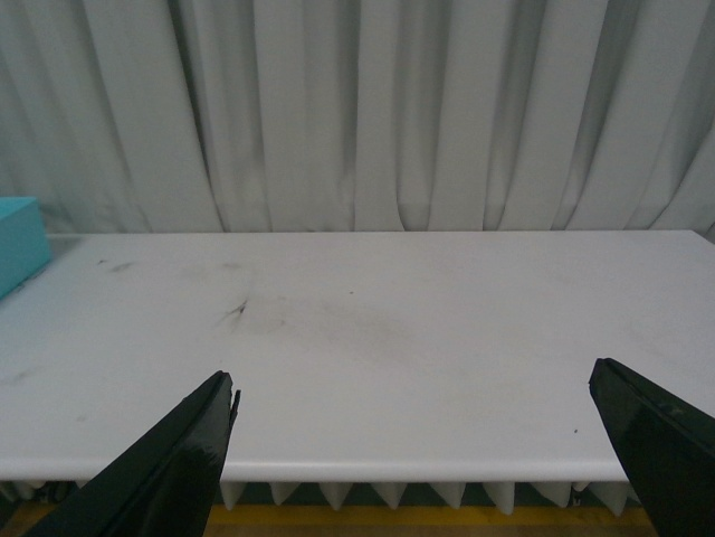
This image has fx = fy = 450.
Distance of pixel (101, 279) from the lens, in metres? 0.626
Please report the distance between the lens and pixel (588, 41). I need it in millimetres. 565
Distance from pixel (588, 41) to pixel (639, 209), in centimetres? 28.2
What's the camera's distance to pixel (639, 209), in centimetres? 70.0
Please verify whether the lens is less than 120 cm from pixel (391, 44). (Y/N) Y
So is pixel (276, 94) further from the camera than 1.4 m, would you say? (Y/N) N
